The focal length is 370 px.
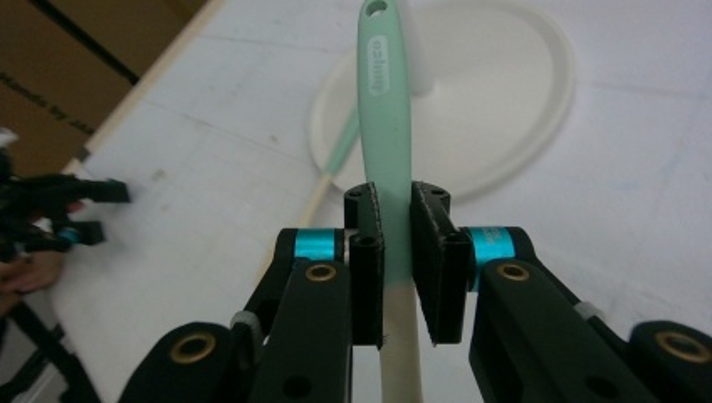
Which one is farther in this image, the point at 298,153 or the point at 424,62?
the point at 298,153

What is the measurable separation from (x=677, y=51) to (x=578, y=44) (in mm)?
56

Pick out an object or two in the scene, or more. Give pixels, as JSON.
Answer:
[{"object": "handle", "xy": [385, 108]}]

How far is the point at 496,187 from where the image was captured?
0.765 ft

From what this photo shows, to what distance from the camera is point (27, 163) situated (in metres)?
1.590

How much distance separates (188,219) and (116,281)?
9.5cm

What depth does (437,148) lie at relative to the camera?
0.838 ft

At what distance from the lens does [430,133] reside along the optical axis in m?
0.264

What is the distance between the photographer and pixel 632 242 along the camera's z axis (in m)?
0.189

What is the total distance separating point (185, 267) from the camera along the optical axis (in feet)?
1.053

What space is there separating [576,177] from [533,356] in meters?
0.205

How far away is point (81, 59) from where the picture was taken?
159.2cm

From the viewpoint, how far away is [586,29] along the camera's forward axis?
0.263 m

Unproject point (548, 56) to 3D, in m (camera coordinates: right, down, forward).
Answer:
(0.134, -0.101, 0.254)

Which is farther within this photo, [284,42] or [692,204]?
[284,42]

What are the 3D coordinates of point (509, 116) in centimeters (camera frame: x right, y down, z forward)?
(10.3, -5.6, 24.3)

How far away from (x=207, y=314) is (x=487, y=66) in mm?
287

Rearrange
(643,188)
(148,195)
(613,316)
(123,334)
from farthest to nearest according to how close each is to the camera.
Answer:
(148,195) > (123,334) > (643,188) > (613,316)
